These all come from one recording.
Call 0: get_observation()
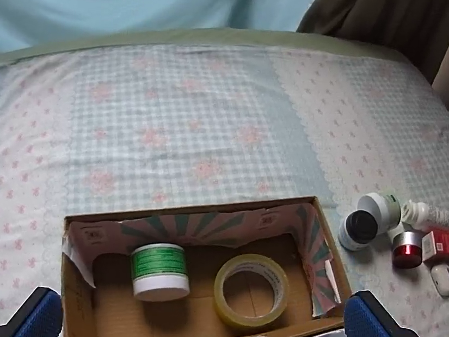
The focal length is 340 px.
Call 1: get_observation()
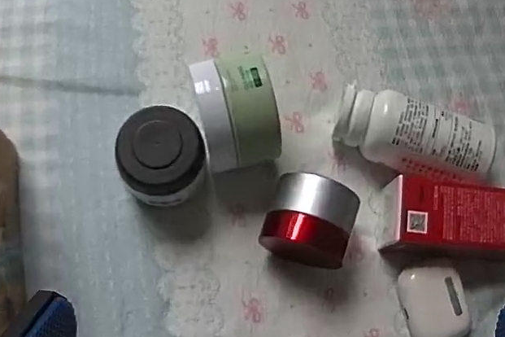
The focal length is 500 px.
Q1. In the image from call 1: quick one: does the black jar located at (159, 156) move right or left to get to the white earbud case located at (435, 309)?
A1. right

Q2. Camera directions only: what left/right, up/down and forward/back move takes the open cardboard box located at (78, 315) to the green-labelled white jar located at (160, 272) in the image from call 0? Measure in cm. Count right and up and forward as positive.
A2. +9.0, +4.5, +3.9

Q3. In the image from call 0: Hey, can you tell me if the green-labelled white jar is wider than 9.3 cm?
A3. Nope.

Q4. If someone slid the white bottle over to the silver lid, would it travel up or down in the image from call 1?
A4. down

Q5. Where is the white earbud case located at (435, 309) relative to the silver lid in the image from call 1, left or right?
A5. right

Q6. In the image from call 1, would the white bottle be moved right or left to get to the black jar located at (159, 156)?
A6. left

